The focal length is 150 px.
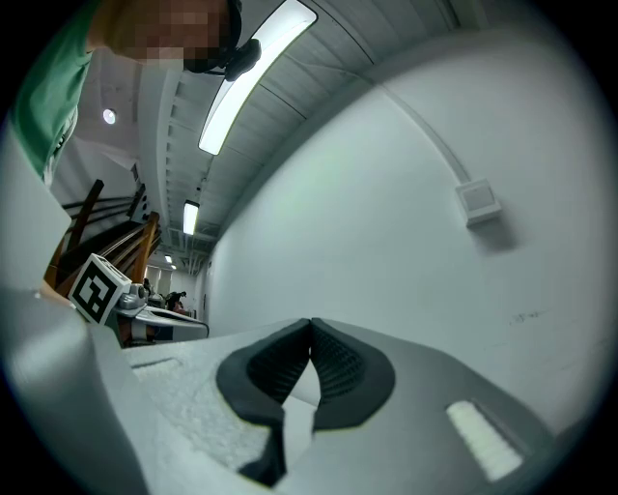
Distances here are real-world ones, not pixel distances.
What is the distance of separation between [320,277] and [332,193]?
0.356 metres

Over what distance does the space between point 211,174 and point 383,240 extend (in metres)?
2.079

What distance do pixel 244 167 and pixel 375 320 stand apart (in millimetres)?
1922

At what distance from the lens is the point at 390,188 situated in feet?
1.360

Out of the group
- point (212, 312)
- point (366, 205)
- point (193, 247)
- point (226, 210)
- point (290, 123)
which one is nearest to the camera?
point (366, 205)

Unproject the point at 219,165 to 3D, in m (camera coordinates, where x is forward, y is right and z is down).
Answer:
(1.455, -1.091, -0.970)

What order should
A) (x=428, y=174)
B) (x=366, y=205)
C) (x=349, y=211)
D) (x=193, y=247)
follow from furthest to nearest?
1. (x=193, y=247)
2. (x=349, y=211)
3. (x=366, y=205)
4. (x=428, y=174)

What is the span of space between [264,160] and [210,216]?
1.673 meters

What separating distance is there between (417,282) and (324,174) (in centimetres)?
60.9

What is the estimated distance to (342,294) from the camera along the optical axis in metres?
0.453

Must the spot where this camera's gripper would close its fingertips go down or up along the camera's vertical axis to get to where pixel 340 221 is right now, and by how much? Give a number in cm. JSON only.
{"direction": "up", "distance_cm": 14.6}

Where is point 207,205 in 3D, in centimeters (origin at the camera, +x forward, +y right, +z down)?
(211.4, -174.5, -69.4)

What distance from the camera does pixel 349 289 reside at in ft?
1.446

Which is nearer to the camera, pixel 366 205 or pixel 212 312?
pixel 366 205

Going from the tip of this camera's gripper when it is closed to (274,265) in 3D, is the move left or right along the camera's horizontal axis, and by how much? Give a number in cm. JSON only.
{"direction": "left", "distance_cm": 19.5}

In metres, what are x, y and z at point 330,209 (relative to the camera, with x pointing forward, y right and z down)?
(0.587, 0.083, -0.154)

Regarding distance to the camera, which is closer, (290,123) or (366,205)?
(366,205)

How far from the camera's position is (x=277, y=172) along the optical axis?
1.154 metres

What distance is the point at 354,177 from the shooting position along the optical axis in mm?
532

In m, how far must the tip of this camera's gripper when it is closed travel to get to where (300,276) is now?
0.523

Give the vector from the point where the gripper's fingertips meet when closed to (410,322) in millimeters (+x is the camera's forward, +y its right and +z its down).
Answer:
(182, 249, 130)

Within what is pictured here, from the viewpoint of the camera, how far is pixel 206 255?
3406mm

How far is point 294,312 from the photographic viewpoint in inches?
23.45

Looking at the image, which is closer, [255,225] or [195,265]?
[255,225]

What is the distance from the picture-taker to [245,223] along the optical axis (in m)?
1.420

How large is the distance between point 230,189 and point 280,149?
40.71 inches

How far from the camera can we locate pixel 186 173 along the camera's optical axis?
145.9cm
